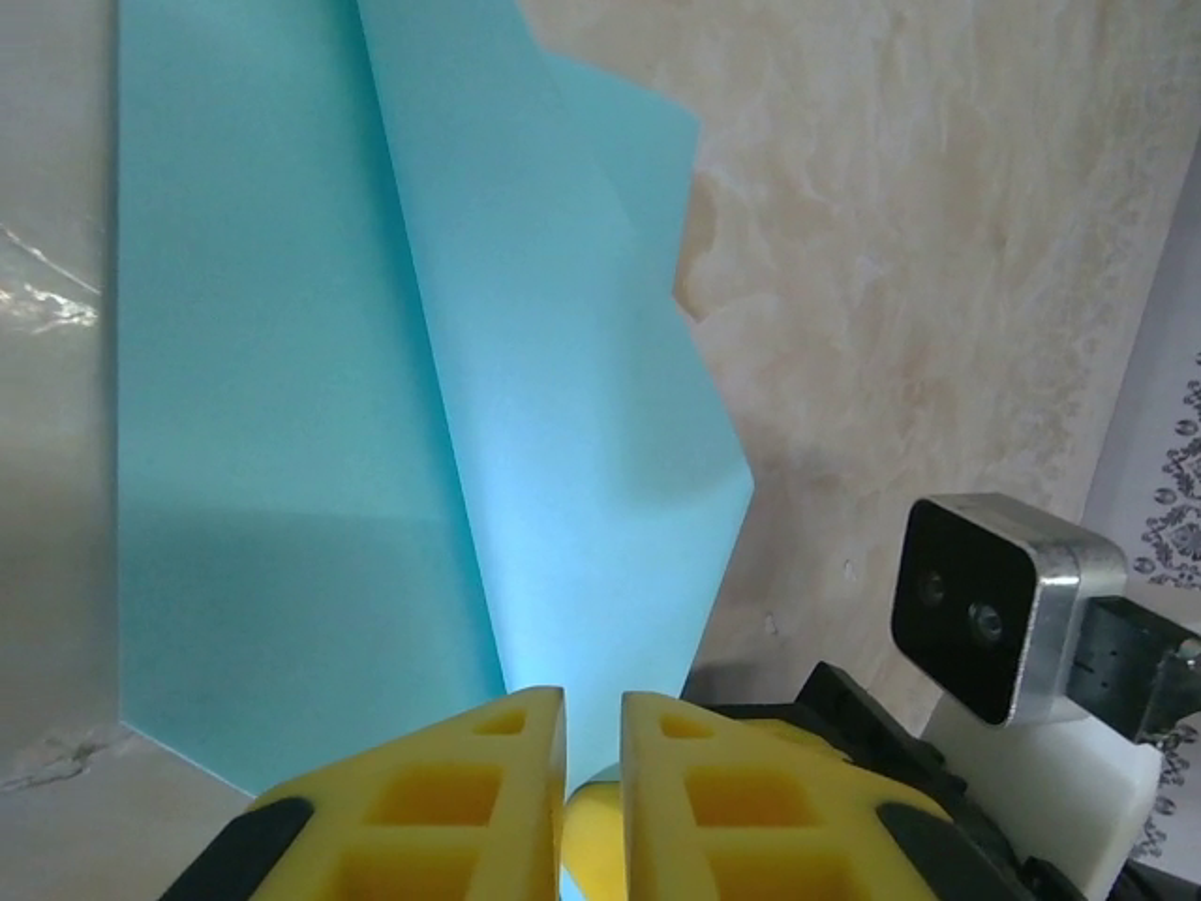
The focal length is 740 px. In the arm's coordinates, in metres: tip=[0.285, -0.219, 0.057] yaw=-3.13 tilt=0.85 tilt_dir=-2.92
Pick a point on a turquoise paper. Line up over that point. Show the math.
Turquoise paper: pixel (432, 487)
Going straight down, the gripper lands at: (399, 612)
Error right in the image ≈ 0.007 m
Error up in the image ≈ 0.021 m
Image right, in the arm's axes = (cos(yaw), sin(yaw)) = (cos(-3.13), sin(-3.13)) = (-1.000, -0.012)
Image up, in the arm's axes = (-sin(yaw), cos(yaw)) = (0.012, -1.000)
Move = error right × image right + error up × image up = 0.007 × (-1.000, -0.012) + 0.021 × (0.012, -1.000) = (-0.007, -0.021) m
Target = tip + move = (0.285, -0.219) + (-0.007, -0.021) = (0.278, -0.240) m
Length of the move = √((-0.007)² + (-0.021)²) = 0.022 m
Lined up to begin with (within 0.02 m)? 0.022 ≥ 0.02, so no
